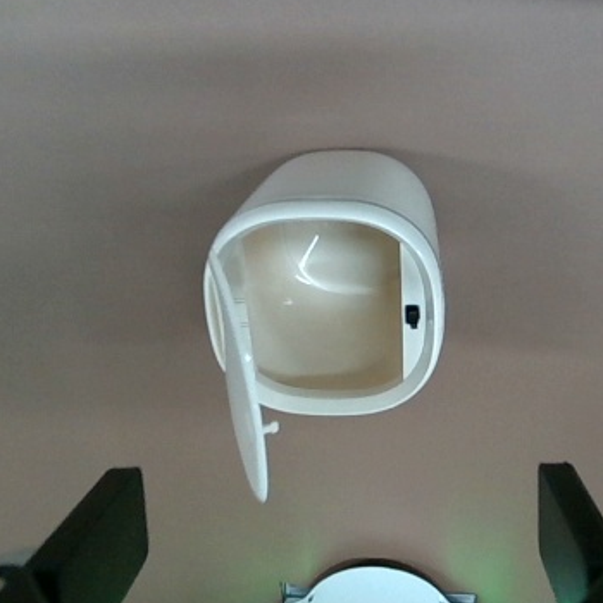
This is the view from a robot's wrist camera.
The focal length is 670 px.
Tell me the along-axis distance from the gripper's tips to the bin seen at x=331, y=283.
33.4 centimetres
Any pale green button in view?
No
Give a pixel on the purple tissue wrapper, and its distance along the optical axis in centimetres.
I'd need a view that shows the purple tissue wrapper, and this one doesn't.
